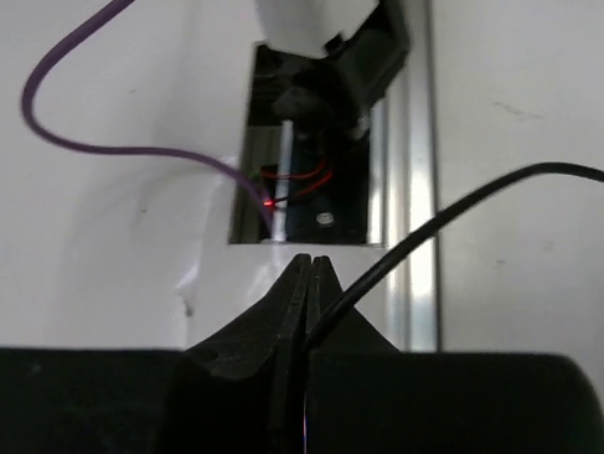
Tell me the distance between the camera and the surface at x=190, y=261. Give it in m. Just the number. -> 0.399
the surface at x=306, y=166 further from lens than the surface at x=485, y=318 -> yep
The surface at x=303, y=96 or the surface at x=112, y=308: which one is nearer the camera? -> surface at x=303, y=96
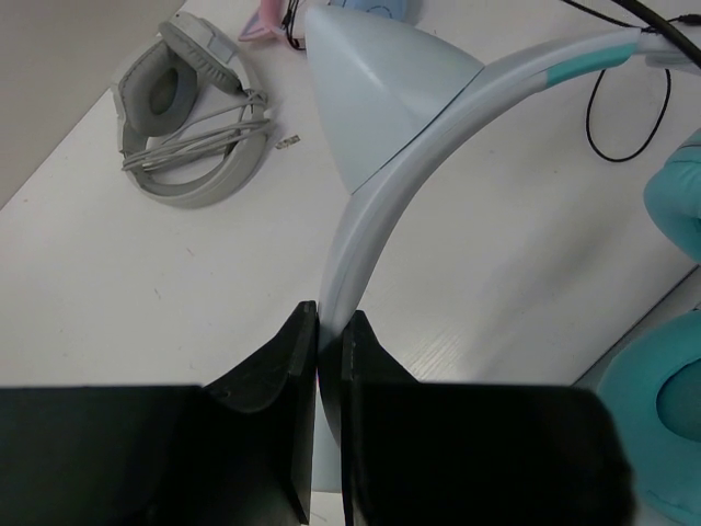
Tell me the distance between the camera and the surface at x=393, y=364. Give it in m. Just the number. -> 0.095
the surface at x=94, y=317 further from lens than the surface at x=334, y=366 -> yep
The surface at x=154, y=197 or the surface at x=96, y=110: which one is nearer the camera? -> surface at x=154, y=197
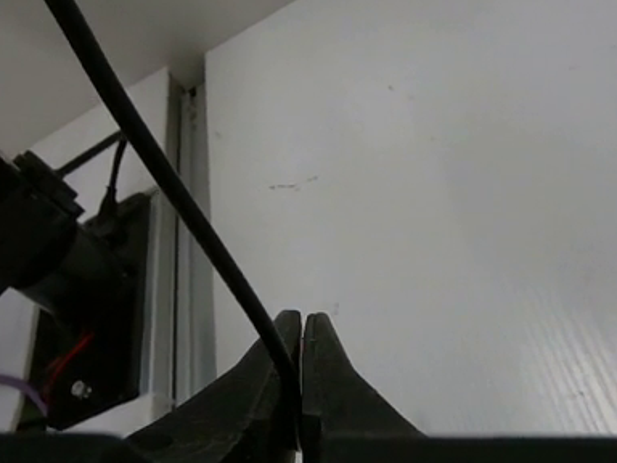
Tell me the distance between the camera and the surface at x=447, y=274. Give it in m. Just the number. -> 0.342
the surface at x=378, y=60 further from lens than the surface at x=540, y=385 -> yep
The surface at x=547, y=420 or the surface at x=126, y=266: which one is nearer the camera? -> surface at x=547, y=420
